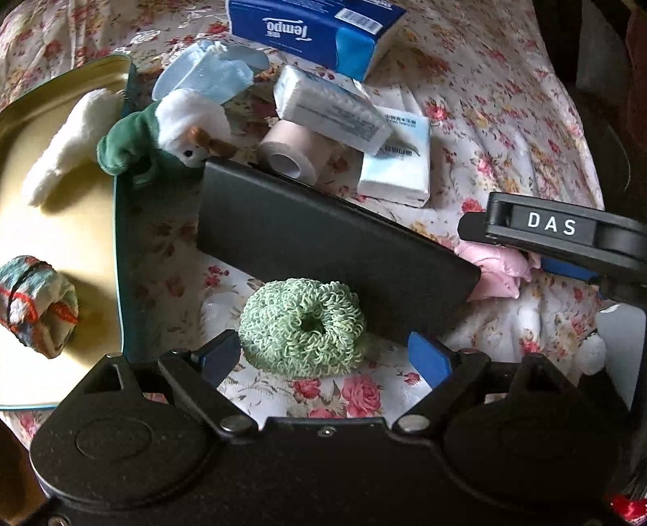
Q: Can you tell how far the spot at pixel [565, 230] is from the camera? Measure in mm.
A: about 90mm
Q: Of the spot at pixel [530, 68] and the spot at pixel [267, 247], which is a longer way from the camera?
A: the spot at pixel [530, 68]
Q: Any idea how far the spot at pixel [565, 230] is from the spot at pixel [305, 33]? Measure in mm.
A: about 258mm
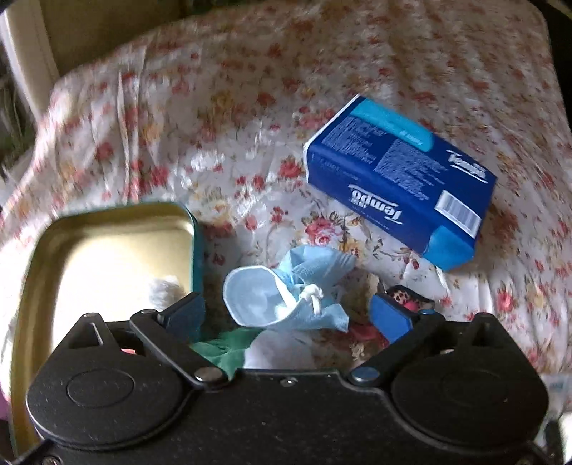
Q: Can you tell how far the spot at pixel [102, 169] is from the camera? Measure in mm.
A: about 251mm
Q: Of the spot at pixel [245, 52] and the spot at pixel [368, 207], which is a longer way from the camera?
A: the spot at pixel [245, 52]
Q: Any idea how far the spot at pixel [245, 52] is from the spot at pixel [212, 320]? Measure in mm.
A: about 342mm
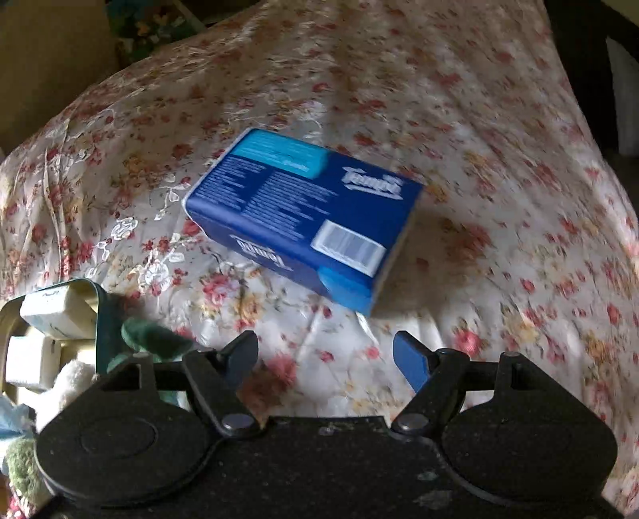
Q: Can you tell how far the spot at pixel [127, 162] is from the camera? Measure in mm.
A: about 270mm
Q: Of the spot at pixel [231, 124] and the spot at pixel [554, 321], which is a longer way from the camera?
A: the spot at pixel [231, 124]
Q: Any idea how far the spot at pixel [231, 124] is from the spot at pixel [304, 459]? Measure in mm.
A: about 384mm
